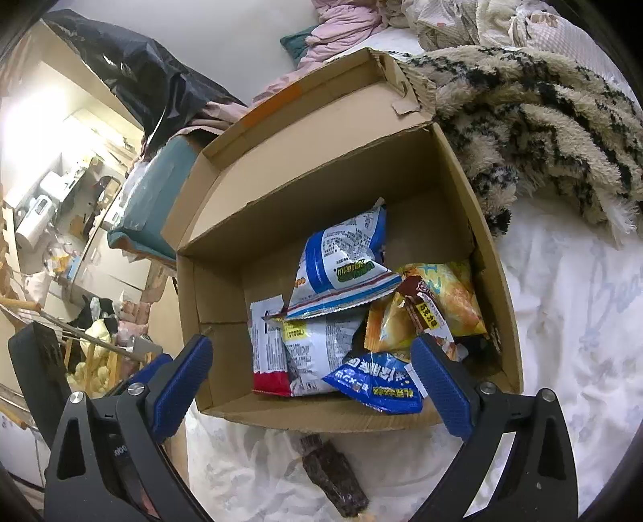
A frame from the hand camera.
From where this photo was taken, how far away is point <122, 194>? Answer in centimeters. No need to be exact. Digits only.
73
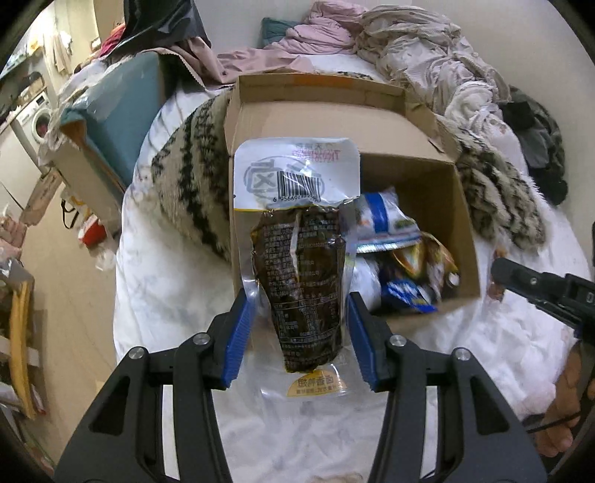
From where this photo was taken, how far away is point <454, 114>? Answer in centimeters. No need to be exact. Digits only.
42
